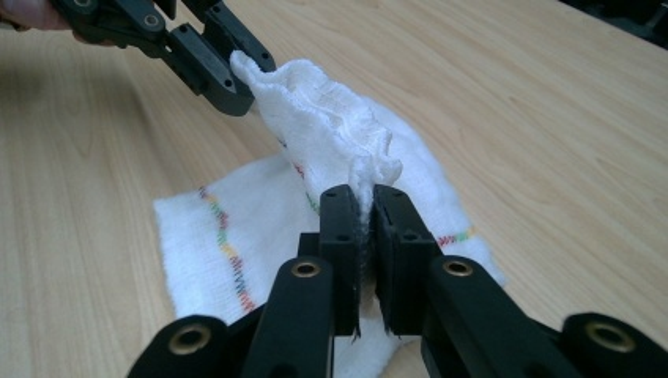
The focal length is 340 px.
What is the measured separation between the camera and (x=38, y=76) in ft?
0.89

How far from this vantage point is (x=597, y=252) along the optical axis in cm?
19.0

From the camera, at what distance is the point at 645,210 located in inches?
8.19

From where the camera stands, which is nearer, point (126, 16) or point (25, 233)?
point (126, 16)

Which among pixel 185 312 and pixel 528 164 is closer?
pixel 185 312

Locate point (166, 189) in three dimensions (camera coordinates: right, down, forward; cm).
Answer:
(-10.2, 0.0, 20.9)

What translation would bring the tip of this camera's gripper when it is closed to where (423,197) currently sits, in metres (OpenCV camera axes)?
(0.035, -0.004, 0.056)

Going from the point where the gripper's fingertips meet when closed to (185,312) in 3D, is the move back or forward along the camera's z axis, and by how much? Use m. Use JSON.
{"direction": "forward", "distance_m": 0.050}

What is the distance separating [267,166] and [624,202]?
0.737ft

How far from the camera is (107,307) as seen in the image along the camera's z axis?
16.5 centimetres

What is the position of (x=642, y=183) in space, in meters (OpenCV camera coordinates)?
(0.201, -0.004, 0.220)

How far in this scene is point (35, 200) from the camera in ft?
0.66

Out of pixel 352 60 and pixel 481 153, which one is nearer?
pixel 481 153

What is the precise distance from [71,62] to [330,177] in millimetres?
295

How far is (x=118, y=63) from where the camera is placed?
0.28m

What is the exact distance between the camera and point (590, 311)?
17.0cm

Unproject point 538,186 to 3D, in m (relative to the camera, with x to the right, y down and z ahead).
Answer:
(0.131, -0.002, 0.217)

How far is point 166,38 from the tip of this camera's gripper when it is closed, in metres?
0.11

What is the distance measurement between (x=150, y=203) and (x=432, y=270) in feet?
0.61

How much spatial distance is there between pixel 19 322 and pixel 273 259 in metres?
0.12

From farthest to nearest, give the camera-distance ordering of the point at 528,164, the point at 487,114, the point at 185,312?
1. the point at 487,114
2. the point at 528,164
3. the point at 185,312

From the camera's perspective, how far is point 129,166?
8.62 inches

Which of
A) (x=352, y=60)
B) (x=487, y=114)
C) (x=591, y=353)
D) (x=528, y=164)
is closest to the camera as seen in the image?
(x=591, y=353)

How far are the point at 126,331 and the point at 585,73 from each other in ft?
1.25

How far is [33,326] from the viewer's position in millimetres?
160

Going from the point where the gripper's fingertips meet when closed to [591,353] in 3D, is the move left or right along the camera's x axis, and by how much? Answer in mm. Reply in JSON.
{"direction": "right", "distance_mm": 30}

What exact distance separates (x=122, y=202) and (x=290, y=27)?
0.22 metres
